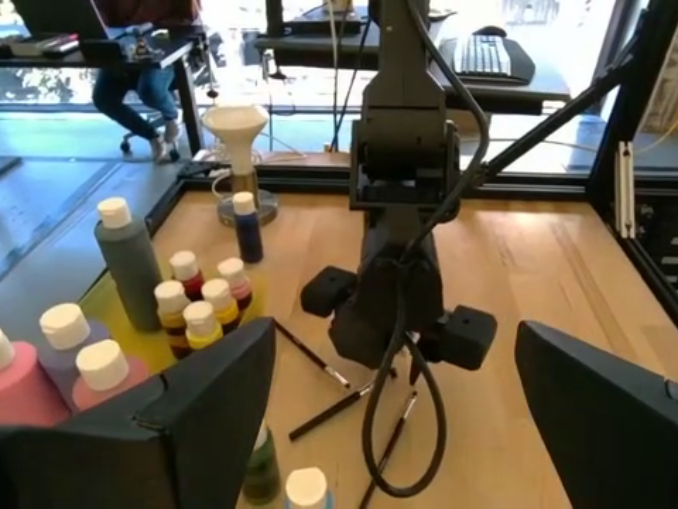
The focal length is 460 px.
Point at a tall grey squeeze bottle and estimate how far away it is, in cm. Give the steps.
Position in the image: (123, 235)
Edge pixels: (109, 272), (154, 257)
Size in the image = √((154 - 109)² + (272 - 257)²) = 47 px
Physical size ≈ 4.8 cm
Depth = focal length · physical size / size in the image = 460 · 4.8 / 47 = 47.0 cm
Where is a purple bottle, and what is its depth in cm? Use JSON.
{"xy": [72, 331], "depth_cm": 32.8}
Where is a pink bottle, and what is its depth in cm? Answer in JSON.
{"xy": [3, 383], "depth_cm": 31.3}
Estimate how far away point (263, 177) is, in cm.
83.2
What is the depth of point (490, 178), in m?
0.81
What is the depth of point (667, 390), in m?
0.07
